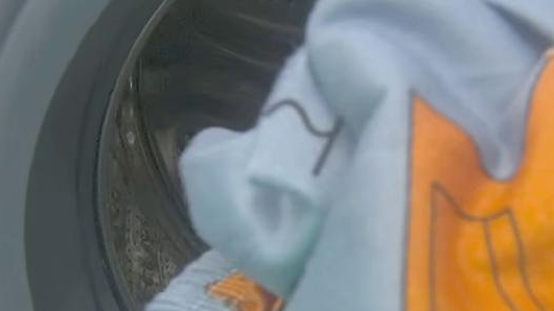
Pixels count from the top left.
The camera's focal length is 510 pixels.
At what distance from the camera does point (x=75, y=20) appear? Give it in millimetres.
160 millimetres
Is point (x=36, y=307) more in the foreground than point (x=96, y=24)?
No
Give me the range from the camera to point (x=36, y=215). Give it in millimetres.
185 millimetres
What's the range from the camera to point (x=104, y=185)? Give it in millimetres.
239 millimetres
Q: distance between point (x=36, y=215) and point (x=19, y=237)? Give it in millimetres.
9 millimetres
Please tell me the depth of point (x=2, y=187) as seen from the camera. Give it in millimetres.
176 millimetres
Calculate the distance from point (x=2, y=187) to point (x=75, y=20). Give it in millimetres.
57 millimetres
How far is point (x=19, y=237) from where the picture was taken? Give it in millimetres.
180 millimetres
